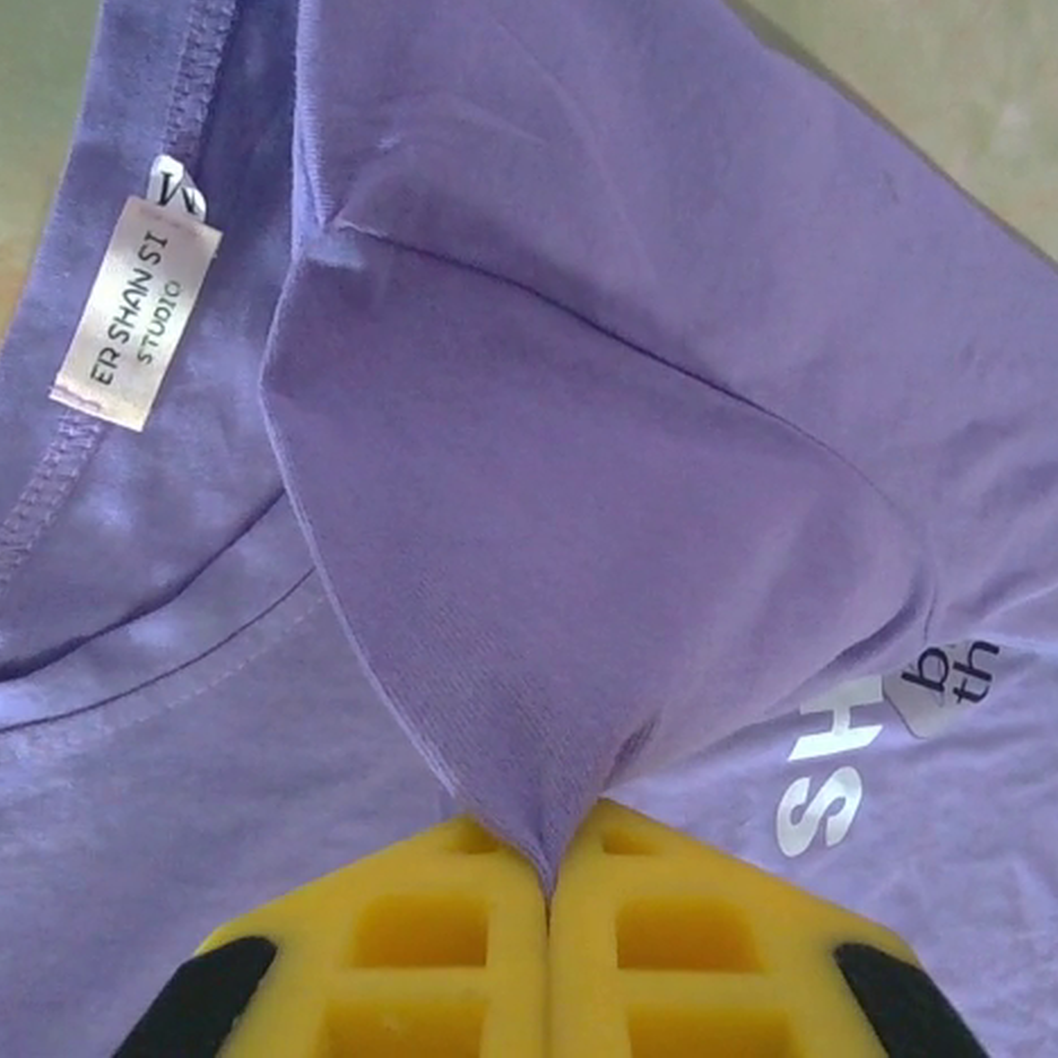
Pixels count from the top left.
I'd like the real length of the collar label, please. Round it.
4 cm.

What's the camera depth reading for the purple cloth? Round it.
18 cm.

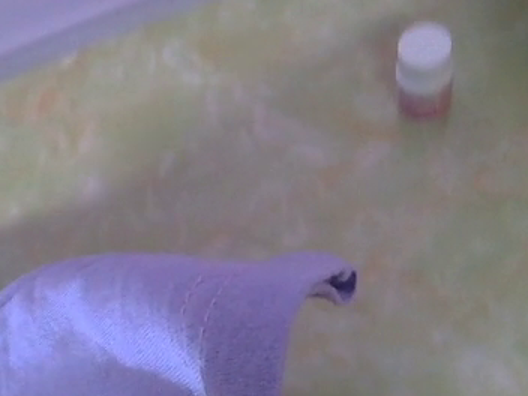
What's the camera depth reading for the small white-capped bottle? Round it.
28 cm.

